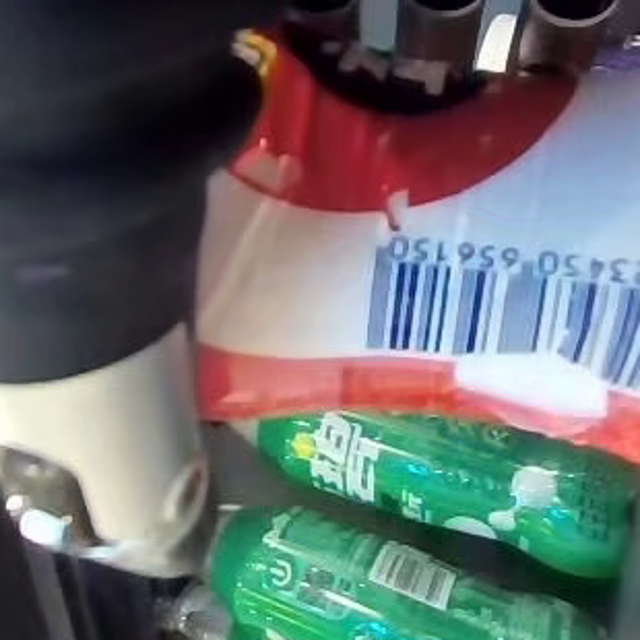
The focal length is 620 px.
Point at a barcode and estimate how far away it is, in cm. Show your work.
Position in the image: (405, 570)
Opposite edges: (375, 558), (451, 590)
Span in the image = √((451 − 375)² + (590 − 558)²) = 82 px
Real span ≈ 3.3 cm
Depth = focal length × real span ÷ span in the image = 620 × 3.3 ÷ 82 = 25.0 cm
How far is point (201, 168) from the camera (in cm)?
6.0
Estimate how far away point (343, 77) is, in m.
0.09
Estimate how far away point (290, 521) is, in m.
0.28
